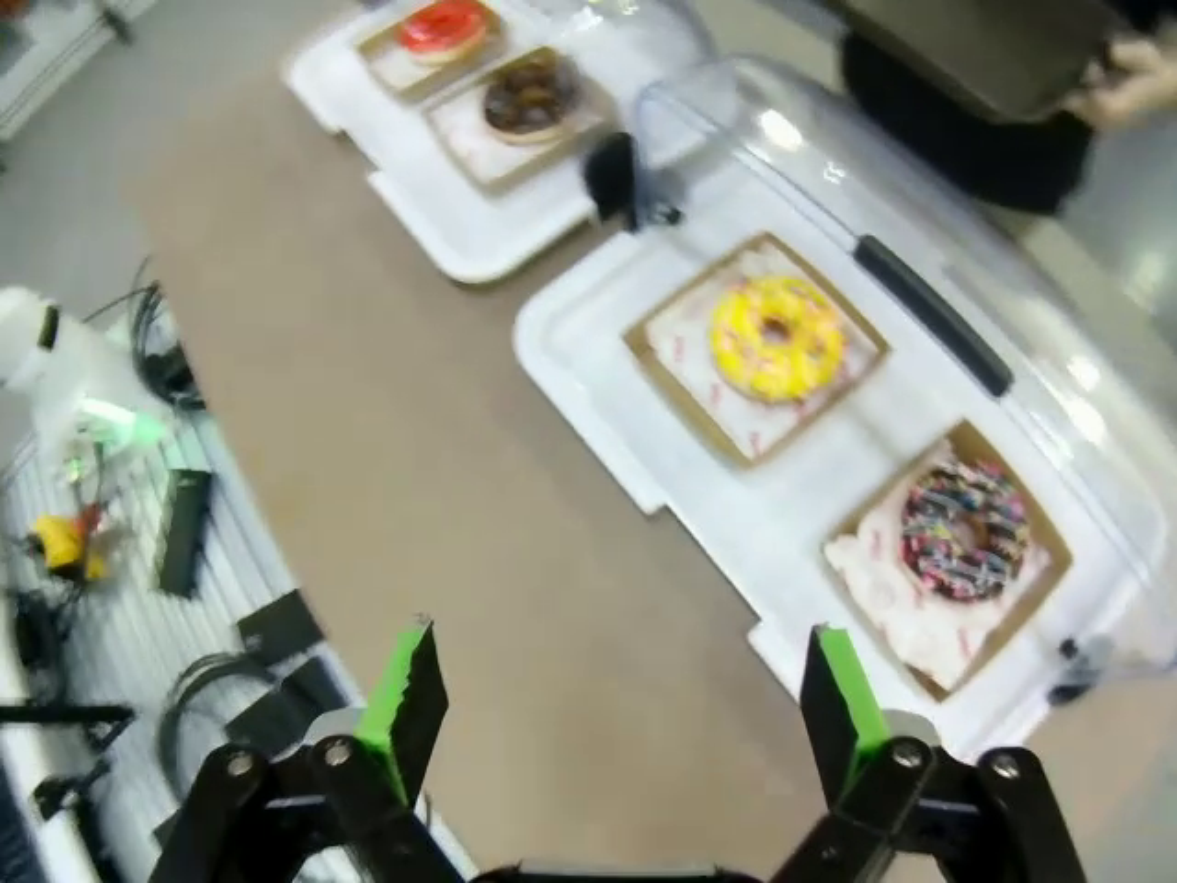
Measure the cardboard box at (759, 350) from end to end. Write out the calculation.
True span ≈ 13.6 cm
Endpoints: (697, 276), (818, 420)
Apparent span = √((818 − 697)² + (420 − 276)²) = 188 px
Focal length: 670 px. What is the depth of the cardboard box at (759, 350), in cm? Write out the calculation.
Distance from the camera = focal length × true span / apparent span = 670 × 13.6 / 188 = 48.5 cm
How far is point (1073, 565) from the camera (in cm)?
36.5
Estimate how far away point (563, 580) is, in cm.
44.9
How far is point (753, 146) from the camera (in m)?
0.315
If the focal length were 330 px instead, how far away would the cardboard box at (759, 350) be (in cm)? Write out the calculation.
Distance from the camera = focal length × true span / apparent span = 330 × 13.6 / 188 = 23.9 cm
